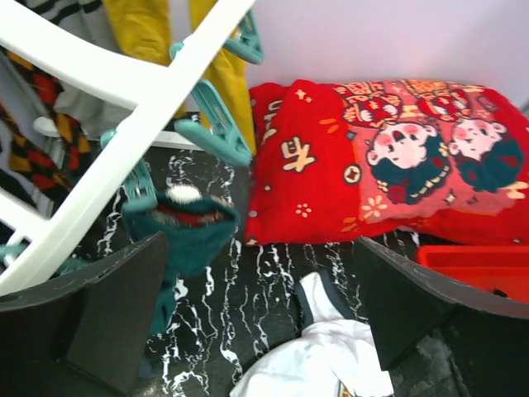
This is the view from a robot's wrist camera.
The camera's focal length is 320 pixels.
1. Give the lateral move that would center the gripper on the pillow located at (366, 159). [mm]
173 right
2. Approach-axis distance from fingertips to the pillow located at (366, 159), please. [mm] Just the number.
332
